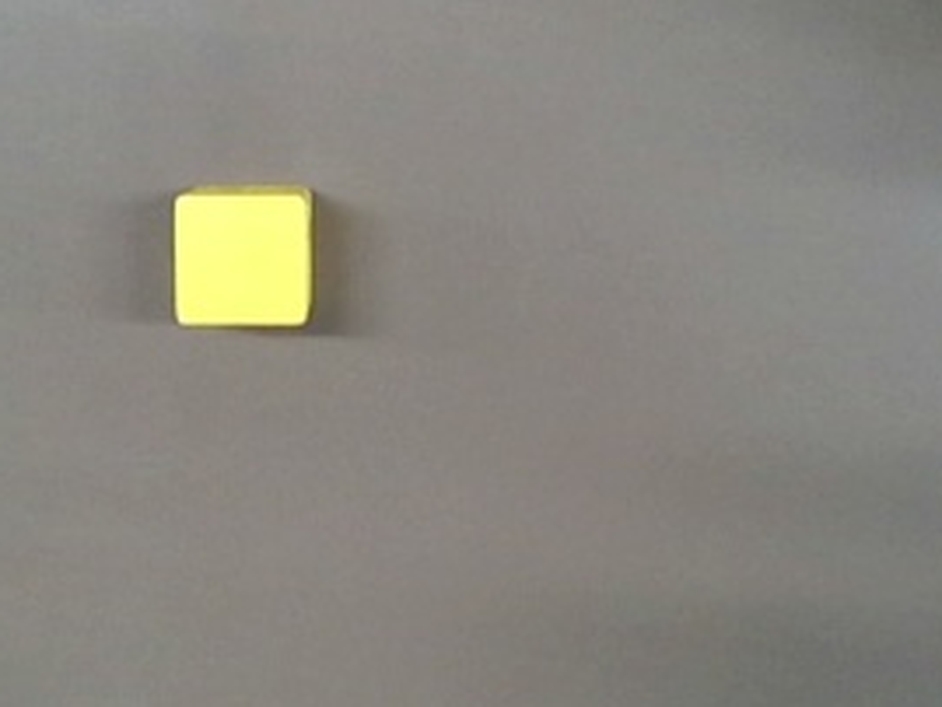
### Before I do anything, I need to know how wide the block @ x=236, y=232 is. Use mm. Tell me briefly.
About 50 mm, judging by the image.

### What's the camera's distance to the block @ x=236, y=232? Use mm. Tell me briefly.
Depth: 504 mm.

